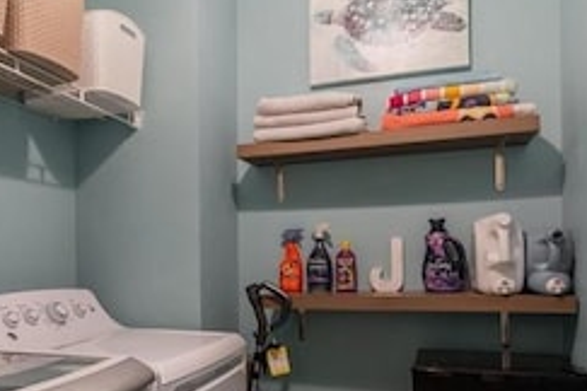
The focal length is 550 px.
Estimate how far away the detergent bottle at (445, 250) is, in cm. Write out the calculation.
Edge pixels: (442, 217), (442, 292)
Physical span ≈ 27.8 cm
Apparent span = 292 − 217 = 75 px
Depth = focal length × physical span ÷ apparent span = 550 × 27.8 ÷ 75 = 203.9 cm
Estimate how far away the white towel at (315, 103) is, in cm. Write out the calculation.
Edge pixels: (255, 107), (361, 97)
Physical span ≈ 41.3 cm
Apparent span = √((361 − 255)² + (107 − 97)²) = 106 px
Depth = focal length × physical span ÷ apparent span = 550 × 41.3 ÷ 106 = 214.3 cm
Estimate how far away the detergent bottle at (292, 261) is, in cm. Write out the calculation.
Edge pixels: (291, 228), (291, 294)
Physical span ≈ 27.2 cm
Apparent span = 294 − 228 = 66 px
Depth = focal length × physical span ÷ apparent span = 550 × 27.2 ÷ 66 = 226.7 cm
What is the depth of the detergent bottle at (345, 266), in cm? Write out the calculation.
Edge pixels: (346, 240), (346, 293)
Physical span ≈ 20.8 cm
Apparent span = 293 − 240 = 53 px
Depth = focal length × physical span ÷ apparent span = 550 × 20.8 ÷ 53 = 215.8 cm
